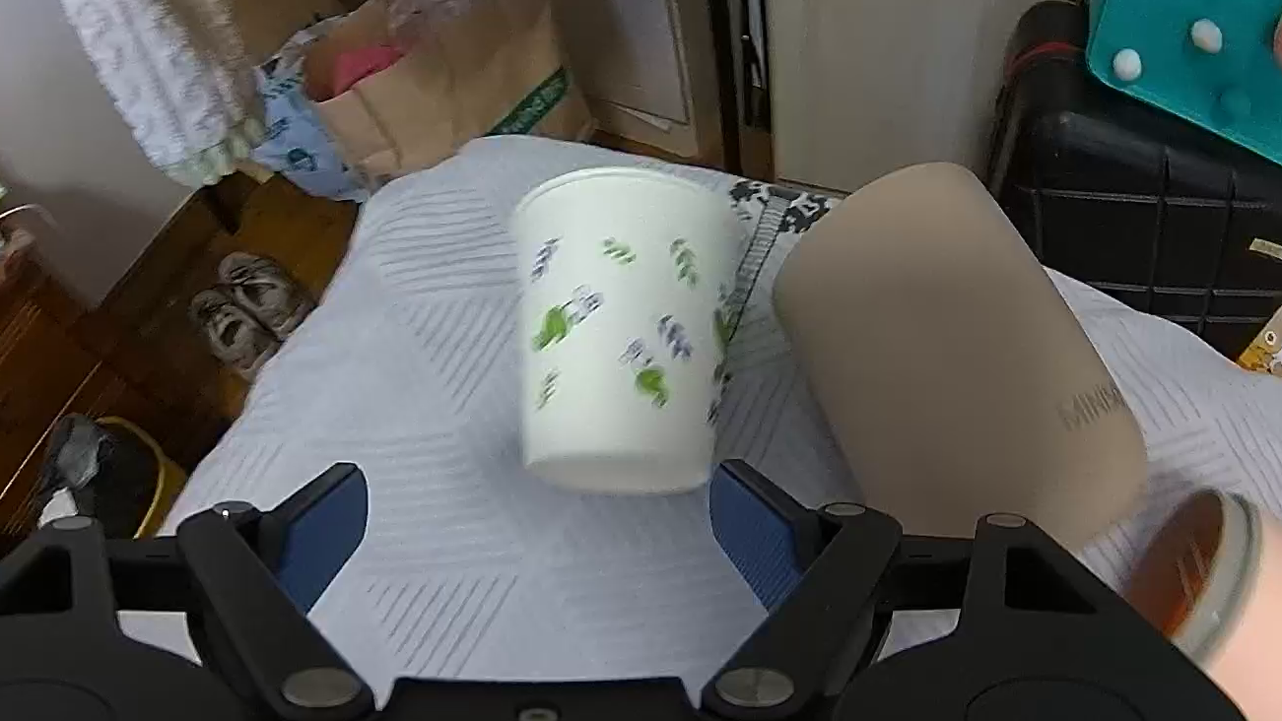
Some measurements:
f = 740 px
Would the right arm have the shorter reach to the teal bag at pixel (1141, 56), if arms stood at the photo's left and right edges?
yes
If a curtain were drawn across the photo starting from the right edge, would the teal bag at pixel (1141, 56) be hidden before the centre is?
yes
